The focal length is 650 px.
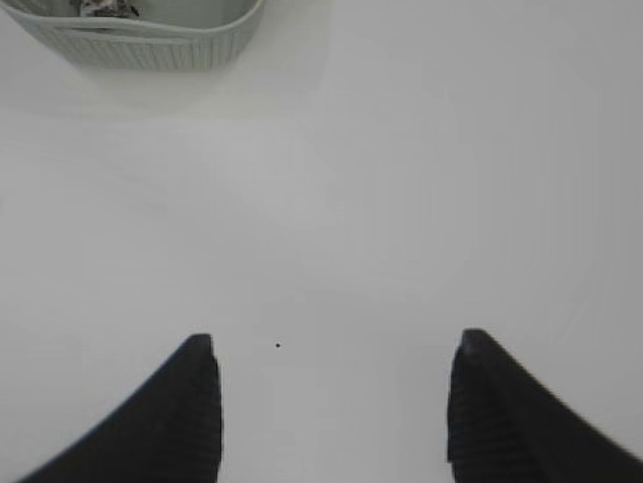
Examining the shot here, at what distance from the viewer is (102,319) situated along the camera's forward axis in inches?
15.96

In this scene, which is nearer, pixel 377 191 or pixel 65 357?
pixel 65 357

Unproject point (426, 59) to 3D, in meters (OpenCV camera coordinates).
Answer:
(0.073, -0.127, 0.448)

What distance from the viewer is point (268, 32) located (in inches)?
17.24

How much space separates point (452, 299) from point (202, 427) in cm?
34.7

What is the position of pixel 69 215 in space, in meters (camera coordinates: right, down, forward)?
(-0.156, -0.016, 0.410)

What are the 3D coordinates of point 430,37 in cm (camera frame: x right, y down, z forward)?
(7.6, -14.3, 45.0)

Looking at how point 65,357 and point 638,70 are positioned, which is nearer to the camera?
point 65,357

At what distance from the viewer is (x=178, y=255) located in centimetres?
41.5

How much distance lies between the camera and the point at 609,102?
46.0cm

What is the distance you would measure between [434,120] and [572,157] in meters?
0.10

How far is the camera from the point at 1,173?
40.9 cm

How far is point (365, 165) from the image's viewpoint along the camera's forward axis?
0.43m

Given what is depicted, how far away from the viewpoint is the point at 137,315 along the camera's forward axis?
40.8cm

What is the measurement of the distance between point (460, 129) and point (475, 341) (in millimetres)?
354

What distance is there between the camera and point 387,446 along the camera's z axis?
41.7cm

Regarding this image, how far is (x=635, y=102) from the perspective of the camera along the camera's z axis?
463 mm

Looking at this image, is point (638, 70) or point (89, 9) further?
point (638, 70)

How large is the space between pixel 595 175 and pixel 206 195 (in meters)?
0.27

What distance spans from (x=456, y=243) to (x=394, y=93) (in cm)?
11.1

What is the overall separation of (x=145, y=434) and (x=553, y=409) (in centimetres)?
5.4
